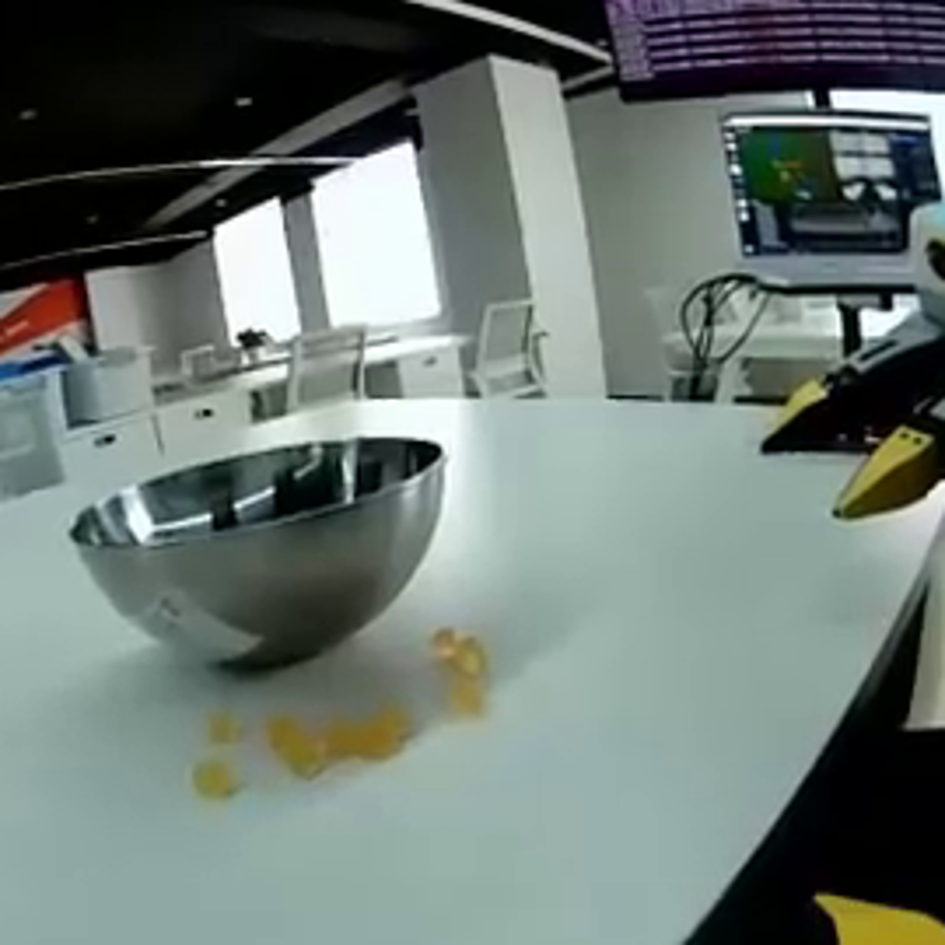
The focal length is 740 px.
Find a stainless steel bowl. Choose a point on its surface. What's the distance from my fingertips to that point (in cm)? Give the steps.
Where the fingertips would meet: at (380, 845), depth ≈ 12.4 cm
Stainless steel bowl: at (253, 561), depth ≈ 30.2 cm
Forward = object depth - fingertip depth = 30.2 - 12.4 = 17.8 cm
Right of the fingertips ≈ -5.6 cm
Down from the fingertips ≈ -5.0 cm
Straight-line distance = √(forward² + right² + down²) = √(17.8² + (-5.6)² + (-5.0)²) = 19.3 cm
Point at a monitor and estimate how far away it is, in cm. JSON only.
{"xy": [831, 187], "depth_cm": 82.4}
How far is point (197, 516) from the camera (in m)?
0.43
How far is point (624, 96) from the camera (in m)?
0.88
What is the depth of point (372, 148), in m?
5.10
